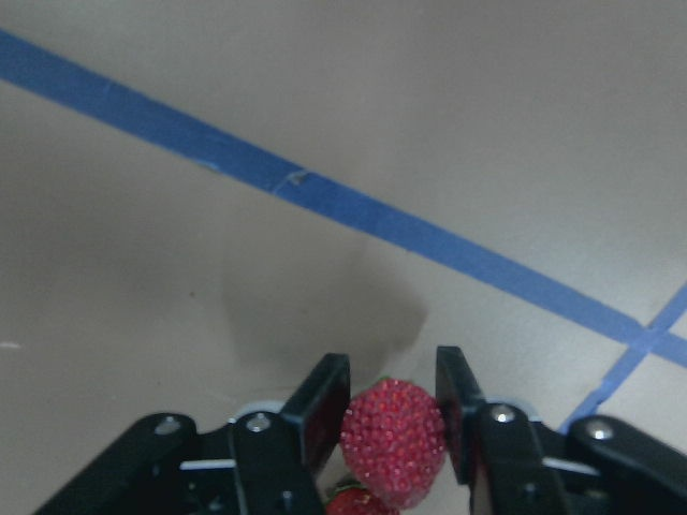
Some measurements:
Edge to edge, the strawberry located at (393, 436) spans 2.9 cm.
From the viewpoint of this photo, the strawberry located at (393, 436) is 12.9 cm away.
